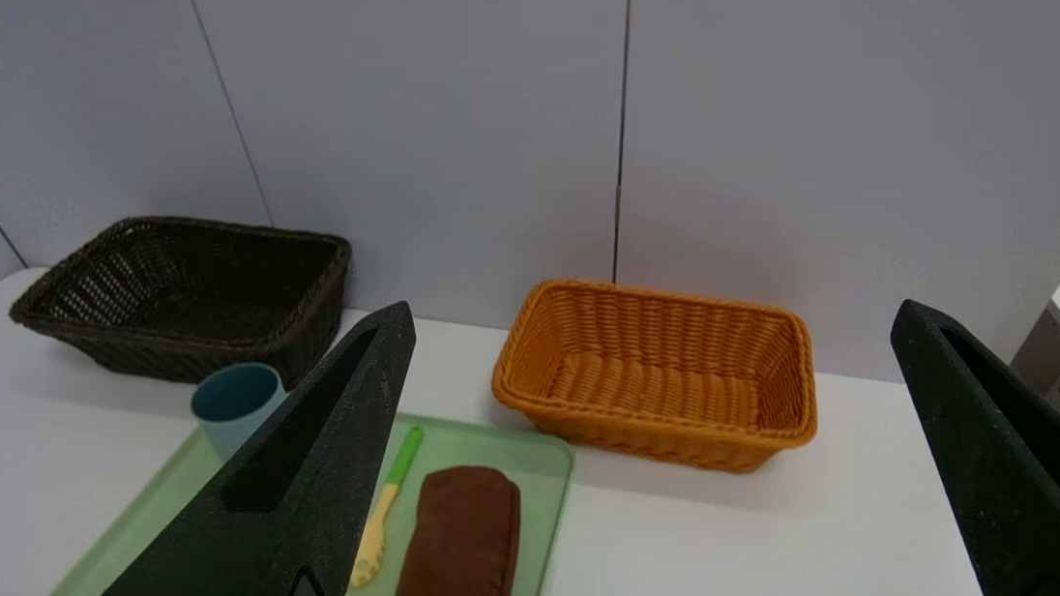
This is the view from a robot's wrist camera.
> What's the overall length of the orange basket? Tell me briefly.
Probably 0.30 m.
